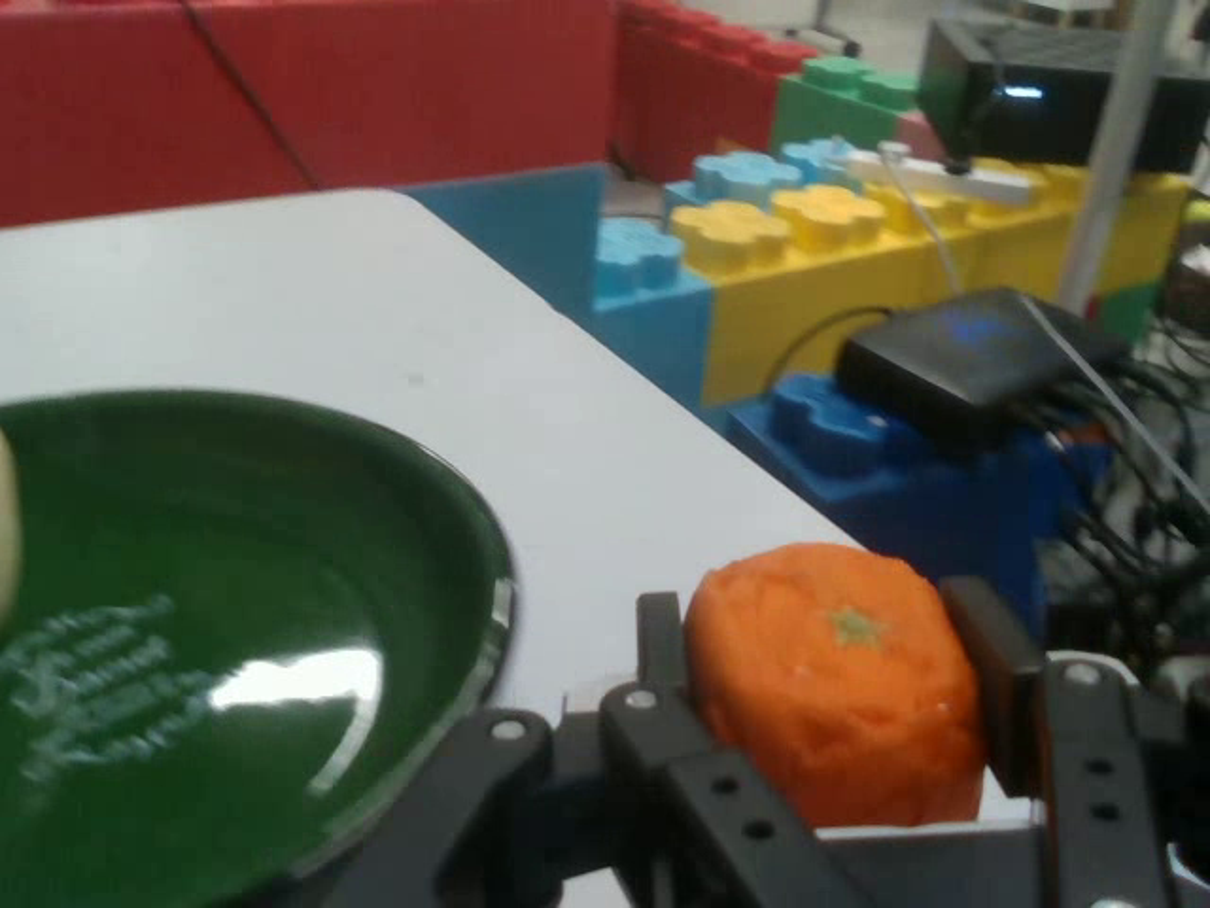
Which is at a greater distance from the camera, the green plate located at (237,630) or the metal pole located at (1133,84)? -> the metal pole
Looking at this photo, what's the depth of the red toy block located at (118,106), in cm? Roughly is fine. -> approx. 79 centimeters
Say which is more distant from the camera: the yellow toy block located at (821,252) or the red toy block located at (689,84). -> the red toy block
